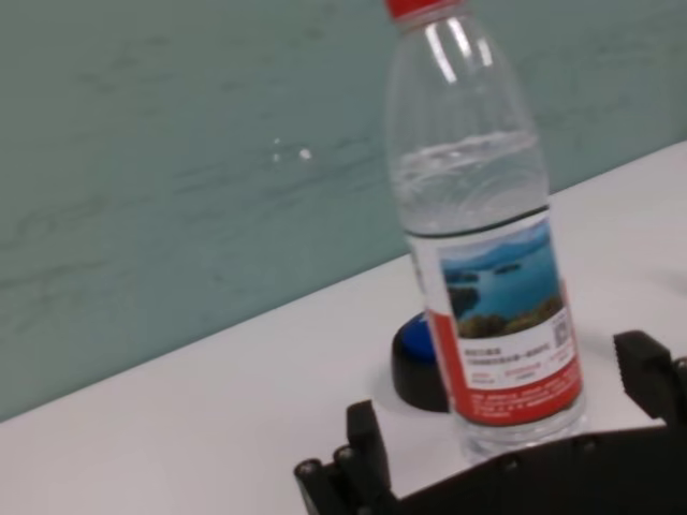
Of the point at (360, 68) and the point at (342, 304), the point at (342, 304) is lower.
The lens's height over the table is 20.7 cm.
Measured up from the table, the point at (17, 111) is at 21.8 cm.
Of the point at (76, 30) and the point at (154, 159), the point at (76, 30) is higher.
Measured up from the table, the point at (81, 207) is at 13.8 cm.
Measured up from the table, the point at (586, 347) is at 0.0 cm.
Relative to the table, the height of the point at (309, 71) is 18.8 cm.
